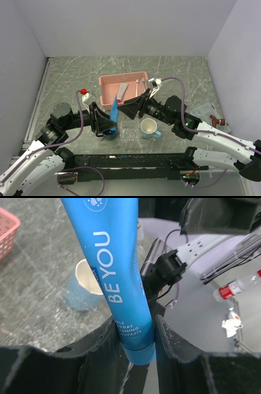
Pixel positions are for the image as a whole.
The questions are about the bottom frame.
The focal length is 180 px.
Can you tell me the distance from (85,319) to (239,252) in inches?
25.60

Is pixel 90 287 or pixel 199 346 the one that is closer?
pixel 90 287

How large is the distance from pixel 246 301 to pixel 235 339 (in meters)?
0.52

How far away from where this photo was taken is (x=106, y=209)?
0.08 m

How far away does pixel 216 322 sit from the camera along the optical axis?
2.349ft

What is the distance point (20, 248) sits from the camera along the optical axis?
16.83 inches

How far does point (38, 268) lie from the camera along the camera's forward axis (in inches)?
16.78

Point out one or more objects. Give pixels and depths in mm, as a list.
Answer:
- blue toothpaste (112,259): 92 mm

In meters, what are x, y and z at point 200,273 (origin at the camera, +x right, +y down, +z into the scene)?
(0.339, -0.108, 0.826)

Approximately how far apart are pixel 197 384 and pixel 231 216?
135 mm

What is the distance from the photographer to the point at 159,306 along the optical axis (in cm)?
57.4

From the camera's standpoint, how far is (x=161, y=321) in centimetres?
11.9

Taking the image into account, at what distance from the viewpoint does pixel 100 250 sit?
9.1cm

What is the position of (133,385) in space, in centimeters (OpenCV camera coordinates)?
(0.9, 20.5, 40.1)

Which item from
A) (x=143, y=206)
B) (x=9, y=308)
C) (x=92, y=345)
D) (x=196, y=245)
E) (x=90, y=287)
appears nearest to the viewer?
(x=92, y=345)

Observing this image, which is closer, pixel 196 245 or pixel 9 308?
pixel 9 308

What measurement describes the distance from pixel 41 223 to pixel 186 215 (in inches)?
20.07

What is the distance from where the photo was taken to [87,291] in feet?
1.09
